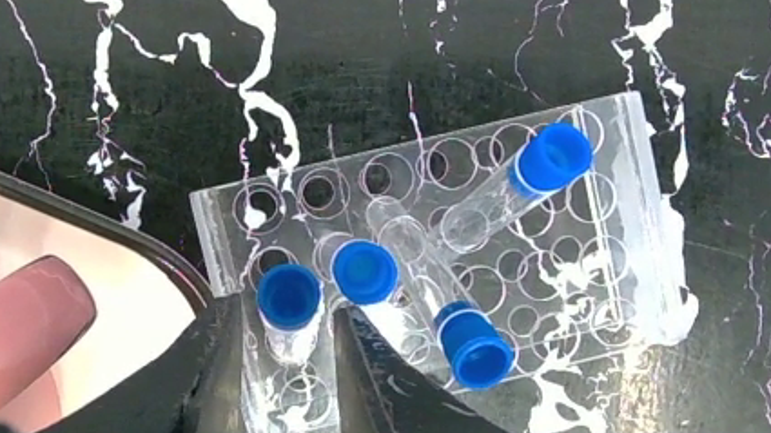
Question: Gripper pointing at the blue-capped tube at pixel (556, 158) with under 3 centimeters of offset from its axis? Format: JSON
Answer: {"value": false}

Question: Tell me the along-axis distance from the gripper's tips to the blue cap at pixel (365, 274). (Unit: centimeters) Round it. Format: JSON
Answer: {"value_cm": 1}

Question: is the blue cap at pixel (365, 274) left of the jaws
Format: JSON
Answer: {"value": false}

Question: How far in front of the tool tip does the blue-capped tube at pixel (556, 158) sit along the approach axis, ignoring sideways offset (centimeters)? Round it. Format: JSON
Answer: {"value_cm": 3}

